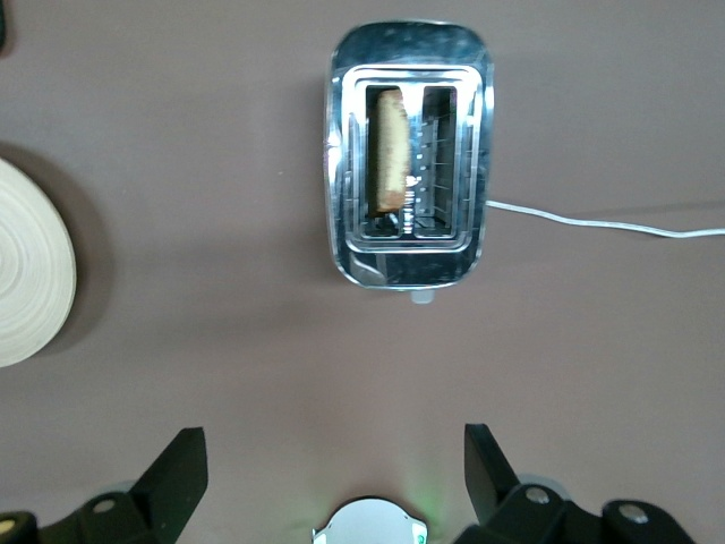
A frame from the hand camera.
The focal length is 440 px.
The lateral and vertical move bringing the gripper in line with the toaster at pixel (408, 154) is 2.1 inches right and 5.6 inches up.
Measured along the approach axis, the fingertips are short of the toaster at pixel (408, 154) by 10.3 inches.
